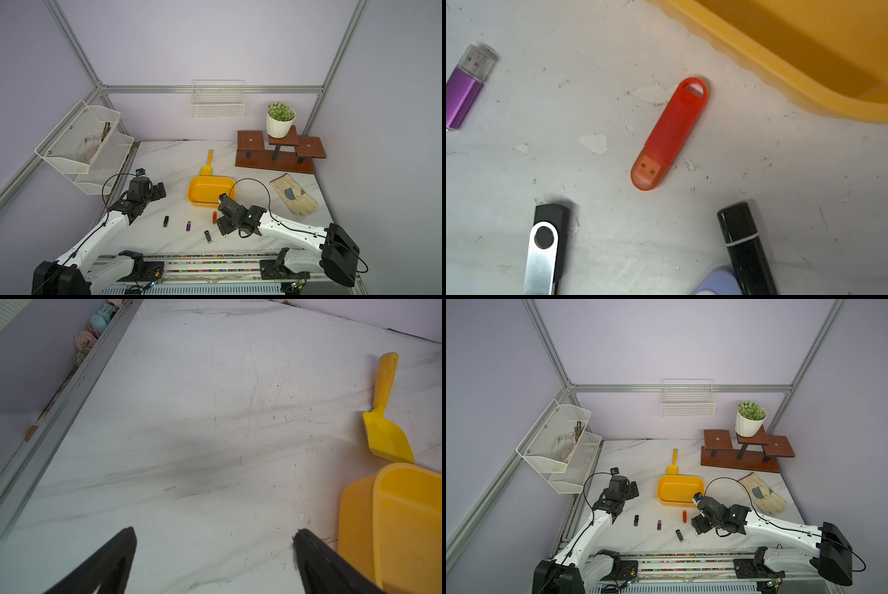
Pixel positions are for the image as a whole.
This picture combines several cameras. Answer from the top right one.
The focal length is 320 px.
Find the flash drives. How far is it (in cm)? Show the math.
Pixel: (671, 131)
Edge pixels: (638, 189), (702, 78)
Apparent span = sqrt((702 - 638)**2 + (189 - 78)**2) = 128 px
Physical span ~ 6.6 cm
Distance = focal length * physical span / apparent span = 320 * 6.6 / 128 = 16.5 cm
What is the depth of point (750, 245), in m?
0.166
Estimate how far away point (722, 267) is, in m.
0.177
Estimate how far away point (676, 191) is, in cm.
18.1
